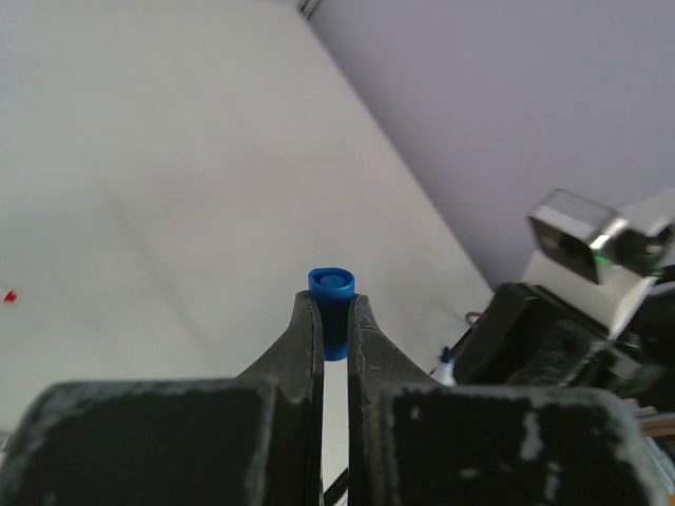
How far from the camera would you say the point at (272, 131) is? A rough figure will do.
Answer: Estimated at 61 cm.
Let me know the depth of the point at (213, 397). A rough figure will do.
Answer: Approximately 4 cm.
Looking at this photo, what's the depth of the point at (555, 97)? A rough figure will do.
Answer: The camera is 65 cm from the point at (555, 97).
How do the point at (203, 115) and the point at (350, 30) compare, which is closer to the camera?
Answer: Closer: the point at (203, 115)
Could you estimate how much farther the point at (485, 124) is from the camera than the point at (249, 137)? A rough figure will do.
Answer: About 16 cm further away.
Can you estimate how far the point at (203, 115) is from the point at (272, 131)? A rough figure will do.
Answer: About 11 cm, straight-line.
